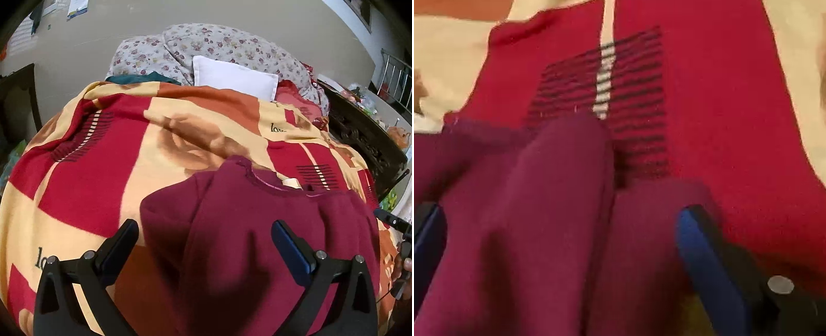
Q1. Tell me: the spot at 633,330 or the blanket located at 780,66, which is nearer the camera?
A) the spot at 633,330
B) the blanket located at 780,66
A1. A

Q2. Checking: how far is the spot at 724,19 from my camera right now?
A) 9.1 centimeters
B) 40.3 centimeters
C) 24.5 centimeters
D) 14.9 centimeters
A2. C

Q3. Say the depth of the spot at 556,92.
A) 27.7 centimeters
B) 45.2 centimeters
A3. A

Q4. I need to know: is the spot at 453,16 nearer the camera than the spot at 781,8 is?
A) Yes
B) No
A4. B

Q5. Tell me: the spot at 440,21 or the spot at 673,68, which is nearer the camera?
A) the spot at 673,68
B) the spot at 440,21
A5. A

Q6. Distance between the spot at 724,19 and the blanket located at 780,66 please
A) 5.4 centimeters
B) 3.6 centimeters
A6. A

